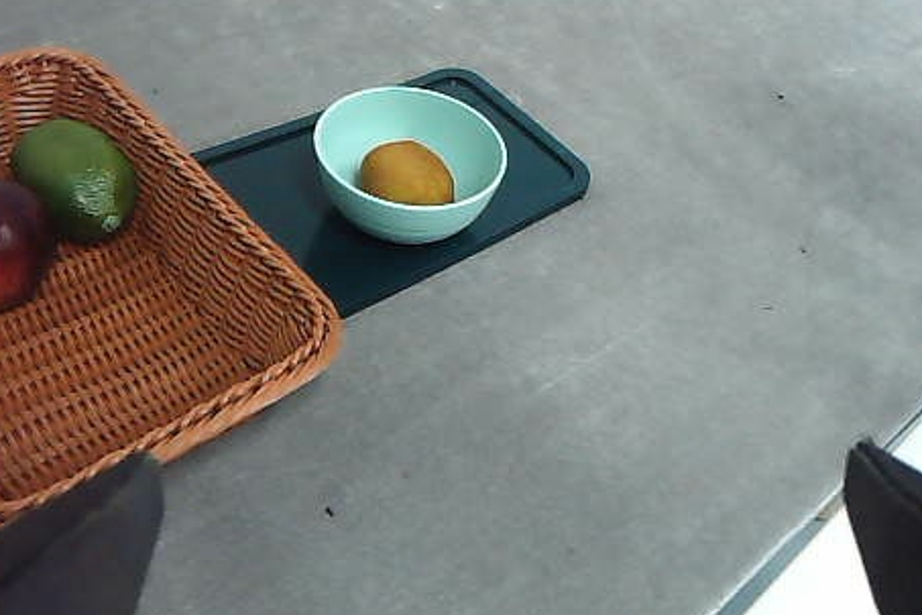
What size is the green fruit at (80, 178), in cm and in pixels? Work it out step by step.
Actual size ≈ 7.2 cm
Endpoints: (39, 125), (119, 228)
Apparent size = sqrt((119 - 39)^2 + (228 - 125)^2) = 130 px
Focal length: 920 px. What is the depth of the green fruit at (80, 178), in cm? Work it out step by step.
Distance = focal length * actual size / apparent size = 920 * 7.2 / 130 = 51.0 cm
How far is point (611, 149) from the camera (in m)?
0.711
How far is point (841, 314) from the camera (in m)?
0.629
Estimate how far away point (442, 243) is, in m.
0.602
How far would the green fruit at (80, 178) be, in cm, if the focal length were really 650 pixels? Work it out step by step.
Distance = focal length * actual size / apparent size = 650 * 7.2 / 130 = 36.0 cm
